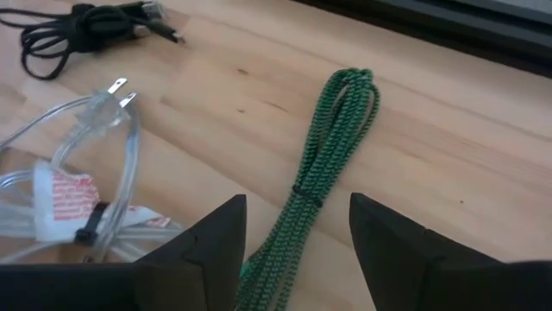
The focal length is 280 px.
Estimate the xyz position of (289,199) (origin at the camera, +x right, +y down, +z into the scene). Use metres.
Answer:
(0.009, 0.024, 0.155)

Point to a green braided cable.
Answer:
(332, 138)

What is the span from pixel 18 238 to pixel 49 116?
0.109 metres

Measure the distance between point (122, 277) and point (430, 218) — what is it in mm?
160

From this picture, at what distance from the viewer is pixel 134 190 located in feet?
0.601

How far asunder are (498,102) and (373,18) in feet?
0.307

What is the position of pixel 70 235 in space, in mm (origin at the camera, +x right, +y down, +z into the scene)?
(-103, 40, 140)

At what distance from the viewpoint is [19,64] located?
237 millimetres

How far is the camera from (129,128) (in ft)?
0.598

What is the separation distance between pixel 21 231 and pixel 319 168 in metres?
0.160

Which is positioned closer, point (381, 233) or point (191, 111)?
point (381, 233)

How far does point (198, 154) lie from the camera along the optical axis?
186mm

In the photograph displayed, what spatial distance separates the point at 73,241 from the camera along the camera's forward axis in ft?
0.459

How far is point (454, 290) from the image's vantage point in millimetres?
54

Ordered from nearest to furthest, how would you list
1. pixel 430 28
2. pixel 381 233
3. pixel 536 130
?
pixel 381 233
pixel 536 130
pixel 430 28

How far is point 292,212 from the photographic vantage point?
0.151 meters

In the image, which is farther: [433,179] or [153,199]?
[153,199]

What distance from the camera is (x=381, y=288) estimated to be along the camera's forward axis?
0.265ft
